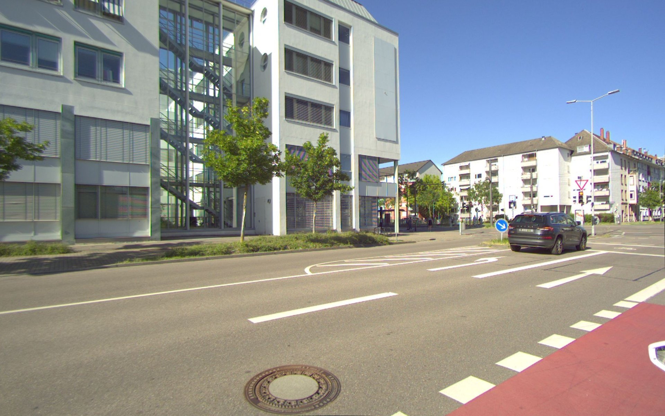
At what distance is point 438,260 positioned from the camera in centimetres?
1094

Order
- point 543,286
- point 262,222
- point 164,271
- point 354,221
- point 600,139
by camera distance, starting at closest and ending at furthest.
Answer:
point 543,286, point 164,271, point 262,222, point 354,221, point 600,139

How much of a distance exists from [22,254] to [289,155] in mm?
13642

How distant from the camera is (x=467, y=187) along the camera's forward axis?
231ft

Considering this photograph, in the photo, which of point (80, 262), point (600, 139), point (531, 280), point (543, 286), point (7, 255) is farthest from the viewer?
point (600, 139)

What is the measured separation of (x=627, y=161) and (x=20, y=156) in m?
104

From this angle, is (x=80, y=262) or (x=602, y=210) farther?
(x=602, y=210)

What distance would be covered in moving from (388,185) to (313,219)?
1209cm

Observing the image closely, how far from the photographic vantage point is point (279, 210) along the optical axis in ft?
82.5

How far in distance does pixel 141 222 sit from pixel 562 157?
79724 millimetres

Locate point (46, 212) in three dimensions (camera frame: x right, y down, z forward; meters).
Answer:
(-14.63, 0.08, 17.27)

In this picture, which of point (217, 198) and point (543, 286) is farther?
point (217, 198)

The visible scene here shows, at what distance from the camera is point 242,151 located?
48.2ft

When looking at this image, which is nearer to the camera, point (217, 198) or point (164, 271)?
point (164, 271)

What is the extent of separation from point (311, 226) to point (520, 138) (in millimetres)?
74887

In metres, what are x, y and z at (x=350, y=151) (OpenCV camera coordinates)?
(1.32, -4.91, 29.65)

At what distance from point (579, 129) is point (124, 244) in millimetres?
90126

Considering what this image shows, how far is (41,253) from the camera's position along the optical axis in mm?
13267

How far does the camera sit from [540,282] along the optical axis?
7.55 meters

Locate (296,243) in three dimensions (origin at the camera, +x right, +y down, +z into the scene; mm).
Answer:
(-1890, 1566, 16818)

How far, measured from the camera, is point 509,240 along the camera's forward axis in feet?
46.8

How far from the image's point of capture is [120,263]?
11.4 m

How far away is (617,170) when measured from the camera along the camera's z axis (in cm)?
7307
